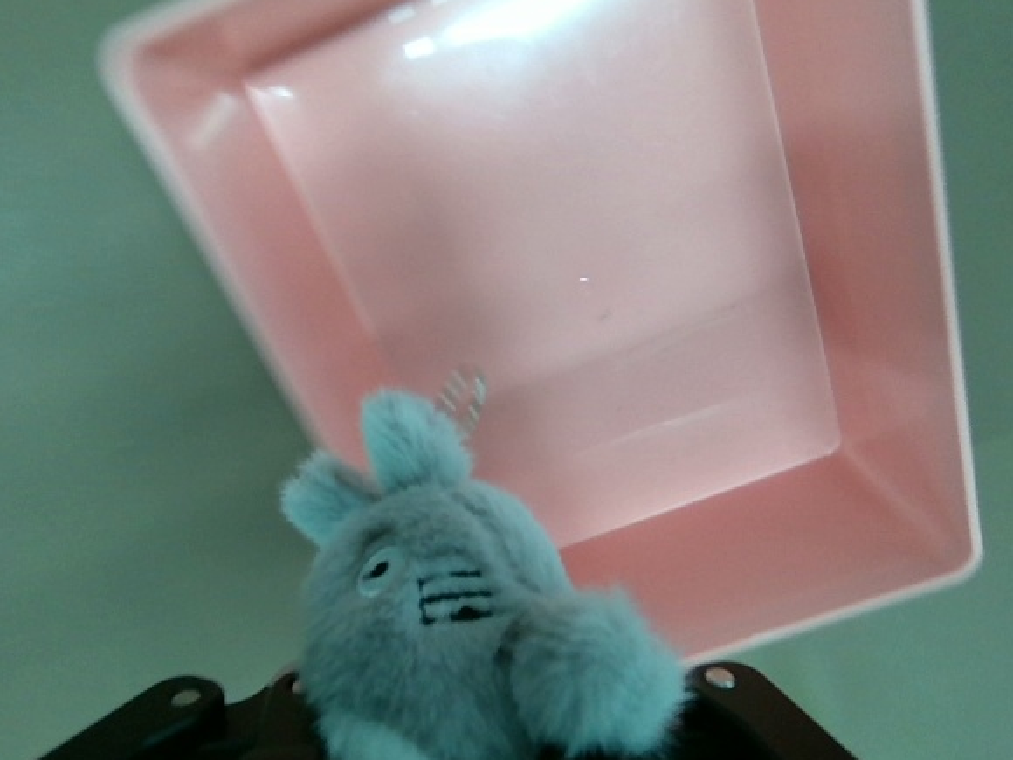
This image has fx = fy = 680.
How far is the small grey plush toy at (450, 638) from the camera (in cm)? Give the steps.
Real span ≈ 4.8 cm
Edge pixels: (330, 757), (549, 541)
Span in the image = √((549 - 330)² + (757 - 541)²) = 308 px
Depth = focal length × real span / span in the image = 680 × 4.8 / 308 = 10.6 cm
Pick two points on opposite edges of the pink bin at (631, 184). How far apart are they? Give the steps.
Real span ≈ 25.2 cm
Edge pixels: (253, 332), (950, 261)
Span in the image = √((950 - 253)² + (332 - 261)²) = 701 px
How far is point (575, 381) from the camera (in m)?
0.361
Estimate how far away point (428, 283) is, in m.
0.336
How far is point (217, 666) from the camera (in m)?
0.436
